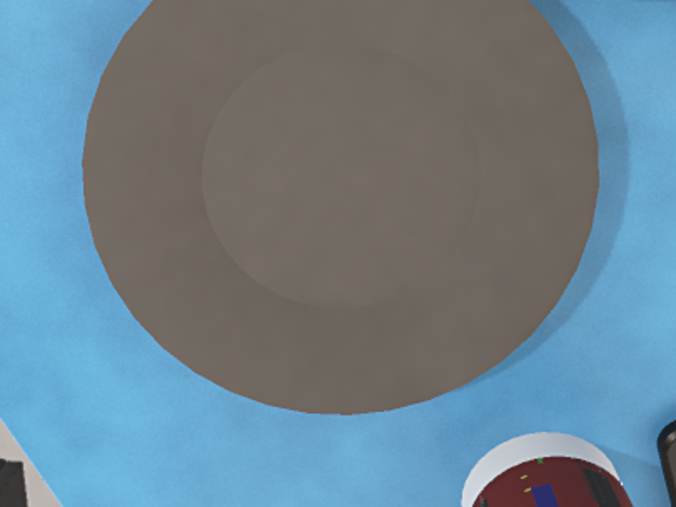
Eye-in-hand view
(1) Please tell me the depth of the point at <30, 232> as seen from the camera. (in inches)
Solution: I'd say 11.3 in.
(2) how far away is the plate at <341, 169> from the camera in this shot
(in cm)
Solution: I'd say 27.3 cm.
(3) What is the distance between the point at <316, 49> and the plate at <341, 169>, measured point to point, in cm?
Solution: They're about 4.1 cm apart.
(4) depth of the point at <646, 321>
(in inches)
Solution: 11.8 in.
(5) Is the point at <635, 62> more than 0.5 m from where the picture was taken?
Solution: No.
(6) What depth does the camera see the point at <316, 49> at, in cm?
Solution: Somewhere near 25.7 cm.
